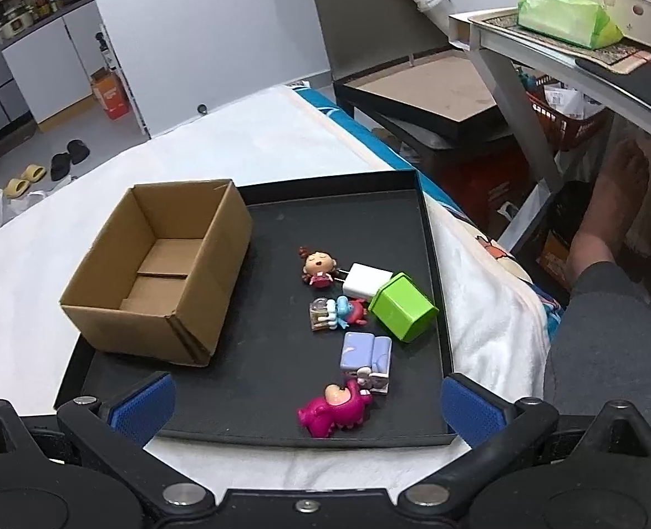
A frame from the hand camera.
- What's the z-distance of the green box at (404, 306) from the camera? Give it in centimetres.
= 38.2
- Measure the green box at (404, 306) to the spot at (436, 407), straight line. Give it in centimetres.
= 10.0
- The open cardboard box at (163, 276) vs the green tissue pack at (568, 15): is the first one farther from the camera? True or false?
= true
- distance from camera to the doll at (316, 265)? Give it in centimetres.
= 45.4
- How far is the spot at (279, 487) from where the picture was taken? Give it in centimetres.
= 32.9
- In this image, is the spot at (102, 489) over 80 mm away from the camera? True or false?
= false
